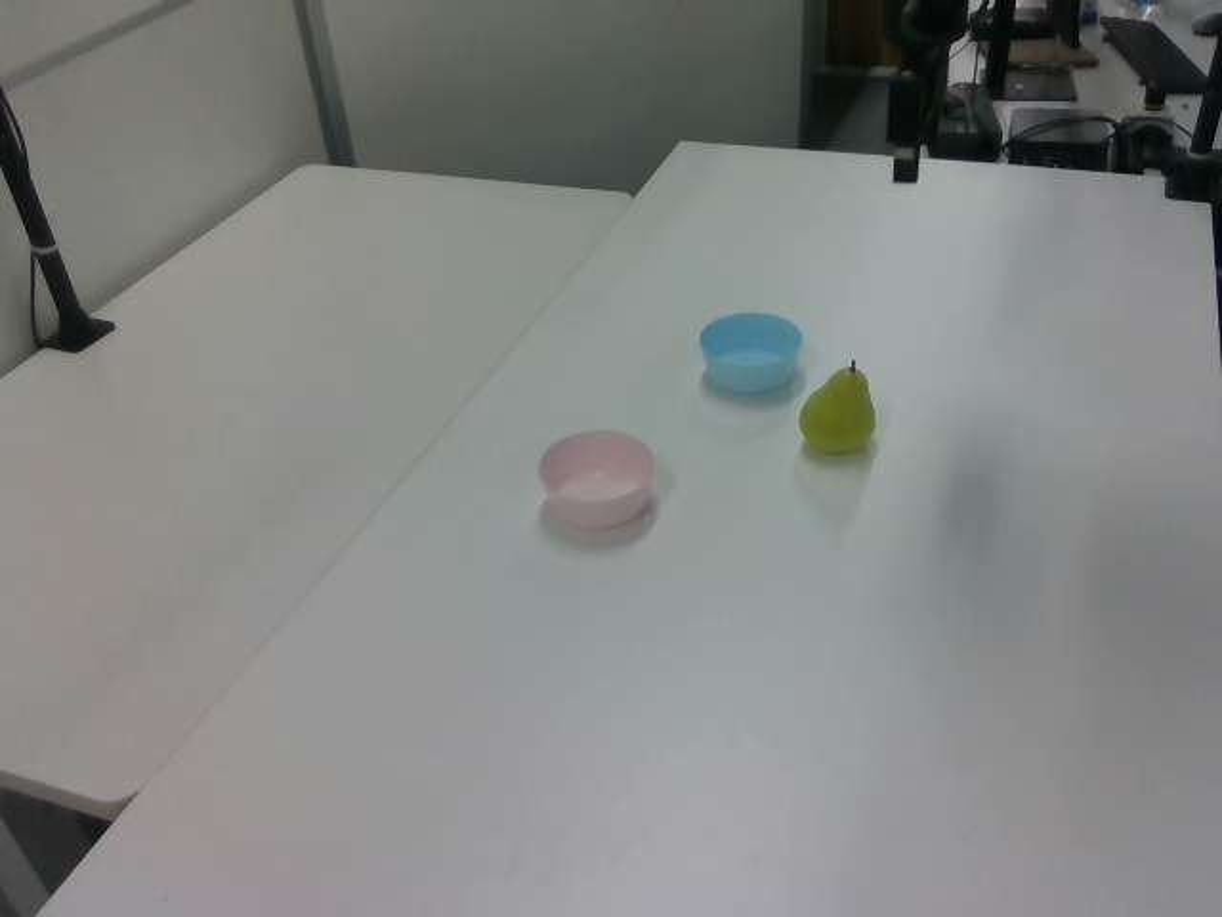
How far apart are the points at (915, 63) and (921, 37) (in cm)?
2.3
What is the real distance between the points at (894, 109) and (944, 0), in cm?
9.3
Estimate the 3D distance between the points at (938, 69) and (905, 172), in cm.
9.0
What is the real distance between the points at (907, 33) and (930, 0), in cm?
3.2
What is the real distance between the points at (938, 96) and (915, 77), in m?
0.115
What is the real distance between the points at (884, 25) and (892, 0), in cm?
2.4
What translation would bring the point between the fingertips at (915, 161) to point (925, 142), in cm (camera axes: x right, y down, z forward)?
1.7, -2.6, 3.0
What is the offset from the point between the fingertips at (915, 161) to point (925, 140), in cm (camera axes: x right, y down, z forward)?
1.7, -2.8, 2.9
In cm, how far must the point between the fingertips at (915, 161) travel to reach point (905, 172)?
5.6
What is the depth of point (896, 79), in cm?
97.8
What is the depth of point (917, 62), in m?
0.993
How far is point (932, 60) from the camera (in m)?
1.015
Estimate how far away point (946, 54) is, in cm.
107.3
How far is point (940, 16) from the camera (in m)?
0.969
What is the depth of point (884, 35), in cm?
100.4
